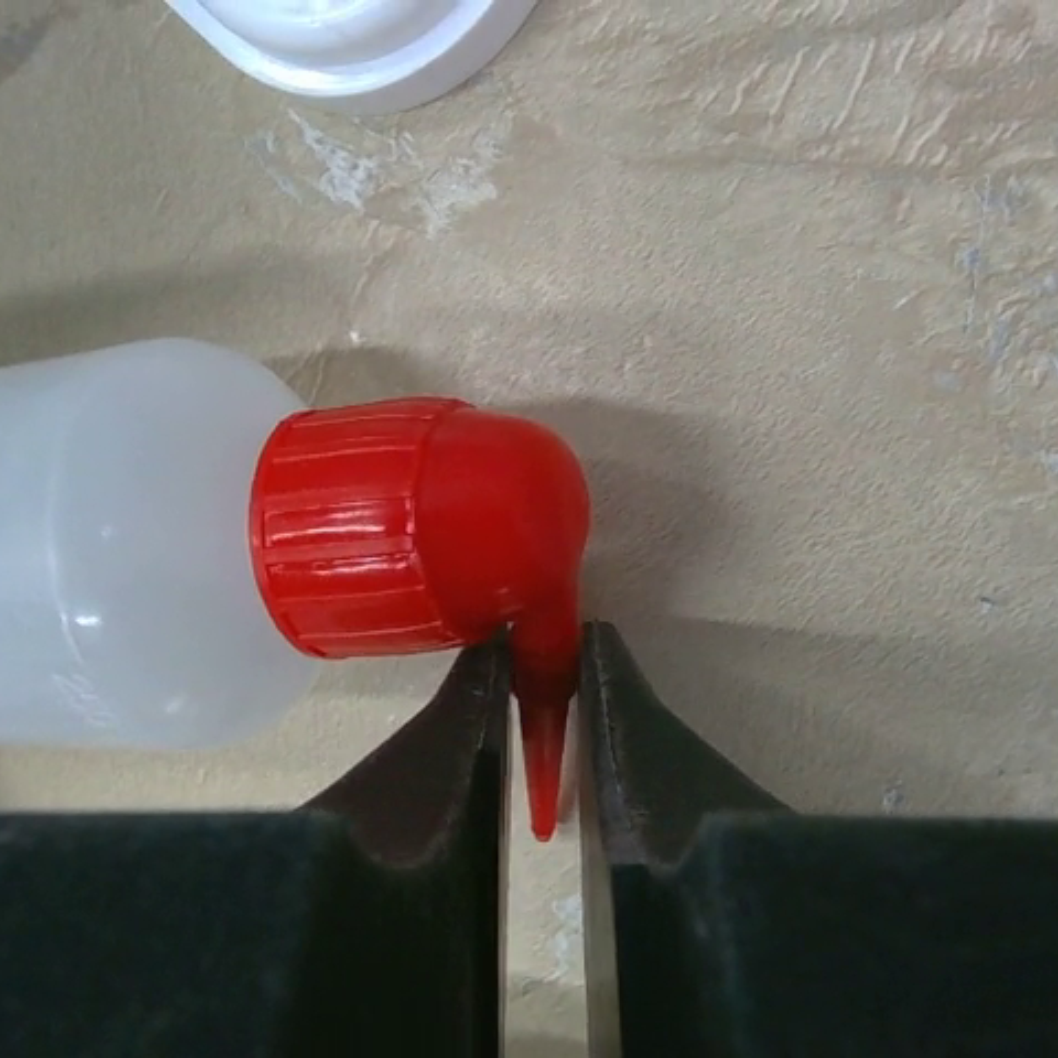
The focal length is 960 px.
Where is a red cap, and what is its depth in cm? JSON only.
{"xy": [419, 508], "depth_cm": 11.1}
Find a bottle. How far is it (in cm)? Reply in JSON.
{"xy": [56, 552], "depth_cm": 11.4}
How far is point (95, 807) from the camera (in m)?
0.19
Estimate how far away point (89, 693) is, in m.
0.12
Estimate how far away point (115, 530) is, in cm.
11.5
